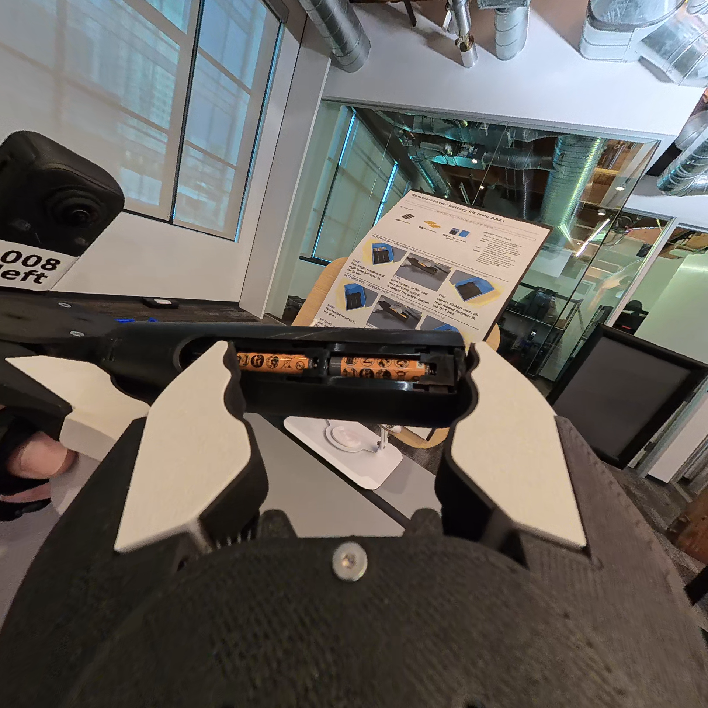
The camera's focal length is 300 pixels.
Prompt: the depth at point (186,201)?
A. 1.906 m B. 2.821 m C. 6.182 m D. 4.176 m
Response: B. 2.821 m

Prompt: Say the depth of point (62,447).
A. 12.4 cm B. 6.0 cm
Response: A. 12.4 cm

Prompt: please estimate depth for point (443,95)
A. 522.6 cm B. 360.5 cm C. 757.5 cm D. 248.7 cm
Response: D. 248.7 cm

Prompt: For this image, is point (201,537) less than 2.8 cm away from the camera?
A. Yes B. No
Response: B. No

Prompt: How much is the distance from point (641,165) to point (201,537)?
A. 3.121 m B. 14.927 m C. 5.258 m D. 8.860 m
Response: A. 3.121 m

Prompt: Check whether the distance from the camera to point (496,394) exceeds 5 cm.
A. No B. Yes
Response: B. Yes

